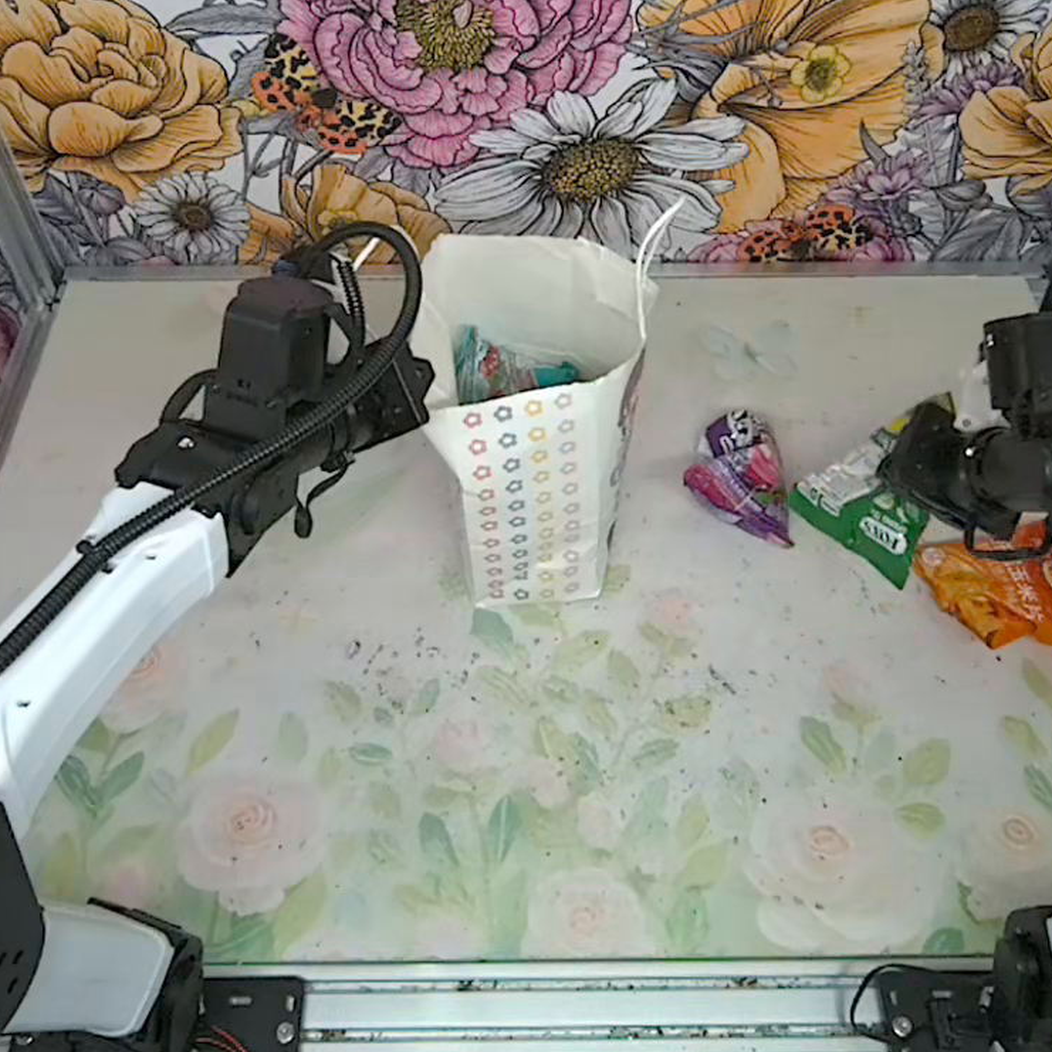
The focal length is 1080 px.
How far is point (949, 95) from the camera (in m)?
1.099
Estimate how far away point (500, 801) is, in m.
0.864
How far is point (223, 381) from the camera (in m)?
0.627
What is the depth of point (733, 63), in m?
1.072
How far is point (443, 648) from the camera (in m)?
0.945
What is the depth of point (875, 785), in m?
0.873
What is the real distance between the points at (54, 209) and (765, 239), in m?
0.809
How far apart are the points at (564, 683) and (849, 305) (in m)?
0.558
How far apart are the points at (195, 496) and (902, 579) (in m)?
0.537
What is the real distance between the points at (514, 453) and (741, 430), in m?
0.313
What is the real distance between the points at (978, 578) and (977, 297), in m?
0.396
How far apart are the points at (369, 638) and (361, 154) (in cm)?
51.0
